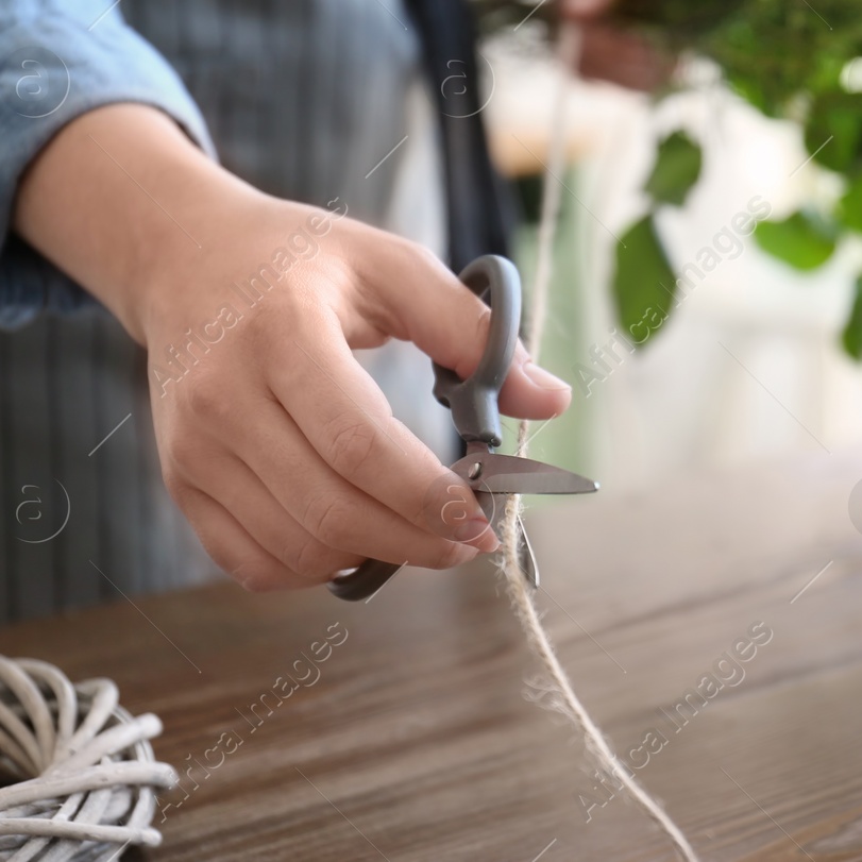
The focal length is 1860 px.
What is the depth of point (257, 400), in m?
0.503
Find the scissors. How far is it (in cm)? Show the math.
Pixel: (484, 428)
Edges: (374, 592), (518, 269)
Apparent span = √((518 − 374)² + (592 − 269)²) = 354 px
Physical span ≈ 10.1 cm
Distance from the camera = focal length × physical span ÷ apparent span = 1860 × 10.1 ÷ 354 = 53.1 cm
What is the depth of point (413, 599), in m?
0.728
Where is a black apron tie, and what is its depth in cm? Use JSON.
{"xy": [453, 82], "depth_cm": 98.5}
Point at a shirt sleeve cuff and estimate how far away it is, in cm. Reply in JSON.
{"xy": [4, 147], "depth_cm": 56.6}
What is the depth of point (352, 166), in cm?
92.9
